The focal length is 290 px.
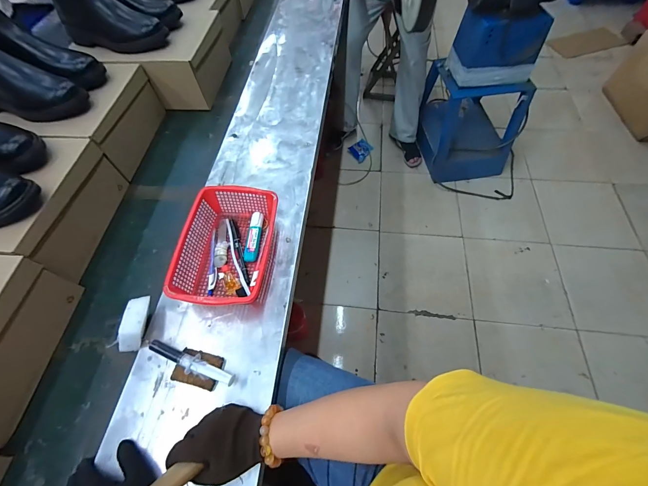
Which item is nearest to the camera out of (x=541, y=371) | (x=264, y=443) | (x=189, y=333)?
(x=264, y=443)

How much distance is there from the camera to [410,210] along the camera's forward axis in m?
1.528

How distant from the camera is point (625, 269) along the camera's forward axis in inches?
51.59

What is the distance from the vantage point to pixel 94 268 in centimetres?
58.7

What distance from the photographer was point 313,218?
4.893 ft

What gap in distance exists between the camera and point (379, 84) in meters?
2.057

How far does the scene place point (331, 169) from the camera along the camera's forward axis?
5.418 feet

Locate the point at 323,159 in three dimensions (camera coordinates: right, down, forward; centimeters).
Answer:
(-0.4, -47.8, 166.8)

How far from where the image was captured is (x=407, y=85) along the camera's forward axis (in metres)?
1.479

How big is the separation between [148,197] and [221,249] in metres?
0.263

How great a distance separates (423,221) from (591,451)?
4.742ft

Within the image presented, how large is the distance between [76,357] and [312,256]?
1000mm

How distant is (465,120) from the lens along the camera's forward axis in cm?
166.1

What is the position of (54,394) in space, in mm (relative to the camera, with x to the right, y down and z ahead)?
(-438, 247, 483)

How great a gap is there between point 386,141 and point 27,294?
67.11 inches

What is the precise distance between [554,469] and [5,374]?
66.3 centimetres

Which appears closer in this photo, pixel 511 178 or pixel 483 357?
pixel 483 357

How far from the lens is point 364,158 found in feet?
5.519

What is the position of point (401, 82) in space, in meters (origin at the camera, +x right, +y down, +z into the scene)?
(0.403, -0.827, 1.503)

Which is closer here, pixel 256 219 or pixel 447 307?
pixel 256 219

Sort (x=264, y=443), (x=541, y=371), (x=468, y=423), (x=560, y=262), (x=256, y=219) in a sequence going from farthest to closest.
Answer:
(x=560, y=262) → (x=541, y=371) → (x=256, y=219) → (x=264, y=443) → (x=468, y=423)

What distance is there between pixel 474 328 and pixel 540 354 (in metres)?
0.252

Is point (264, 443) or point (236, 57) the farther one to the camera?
point (236, 57)
